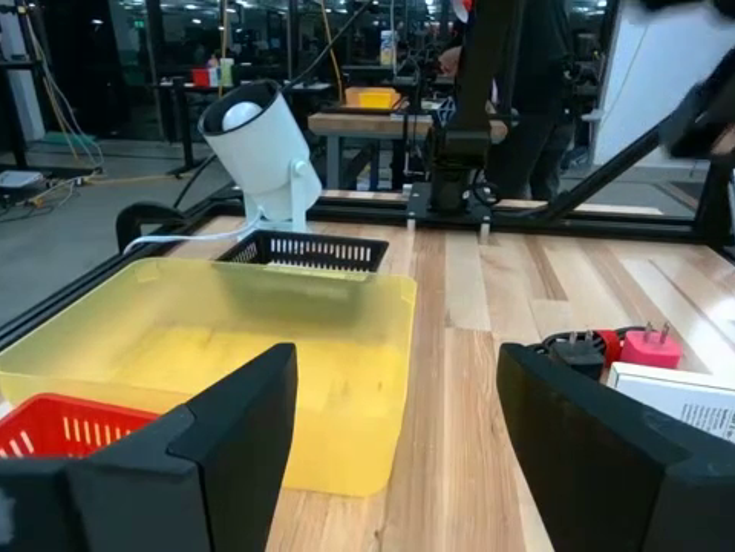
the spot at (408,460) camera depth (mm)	318
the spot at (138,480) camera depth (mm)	46
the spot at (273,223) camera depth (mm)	668
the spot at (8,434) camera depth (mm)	254
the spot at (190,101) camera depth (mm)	4639
